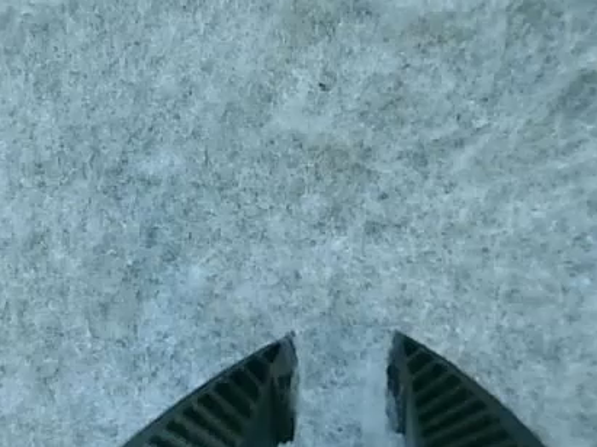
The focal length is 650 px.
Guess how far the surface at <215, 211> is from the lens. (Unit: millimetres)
137 millimetres

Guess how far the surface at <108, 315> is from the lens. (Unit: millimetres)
148 millimetres

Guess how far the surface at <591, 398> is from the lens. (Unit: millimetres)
110 millimetres

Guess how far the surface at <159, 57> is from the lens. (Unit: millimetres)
143 millimetres

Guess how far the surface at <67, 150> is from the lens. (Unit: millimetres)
152 millimetres

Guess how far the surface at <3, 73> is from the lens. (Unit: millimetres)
159 millimetres

